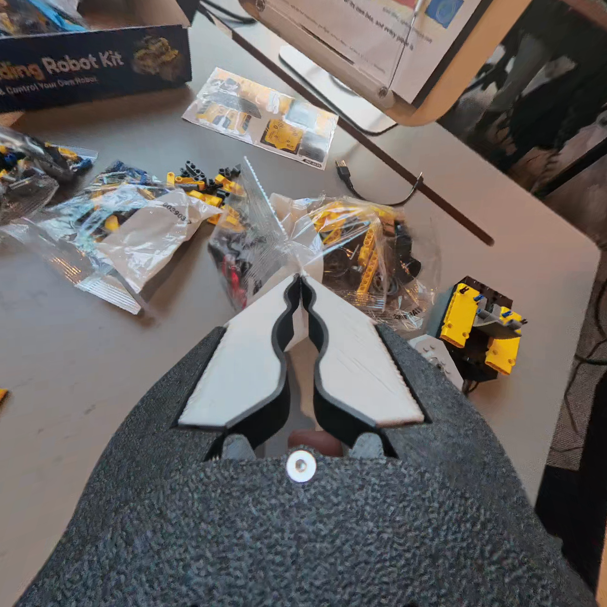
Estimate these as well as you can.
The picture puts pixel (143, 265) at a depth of 0.21 m.
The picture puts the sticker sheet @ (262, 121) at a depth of 0.35 m.
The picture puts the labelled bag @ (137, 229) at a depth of 0.22 m.
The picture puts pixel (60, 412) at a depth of 0.19 m.
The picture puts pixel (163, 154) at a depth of 0.29 m.
